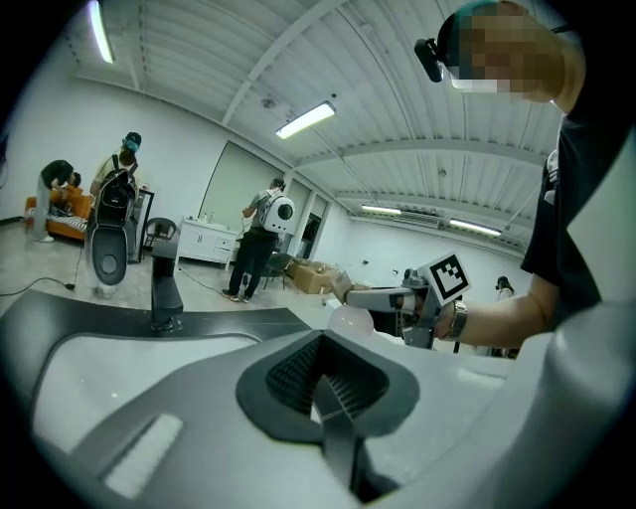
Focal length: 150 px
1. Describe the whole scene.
A fisheye view shows a bright room with a ribbed, arched ceiling and several people in it, some wearing bulky backpack-like gear. A person in a dark shirt stands close by on the right, near a handheld device with a black-and-white square marker. Farther back are a white cabinet, an orange sofa and some cardboard boxes, and a smooth grey and black piece of equipment fills the foreground.
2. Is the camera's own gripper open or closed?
It can't be clearly told from this view
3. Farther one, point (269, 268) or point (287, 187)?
Point (287, 187).
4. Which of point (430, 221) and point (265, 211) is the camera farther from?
Point (430, 221).
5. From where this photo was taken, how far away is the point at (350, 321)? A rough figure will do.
0.2 meters.
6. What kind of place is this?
A large indoor room with white walls
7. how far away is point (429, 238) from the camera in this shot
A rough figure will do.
3.7 meters.
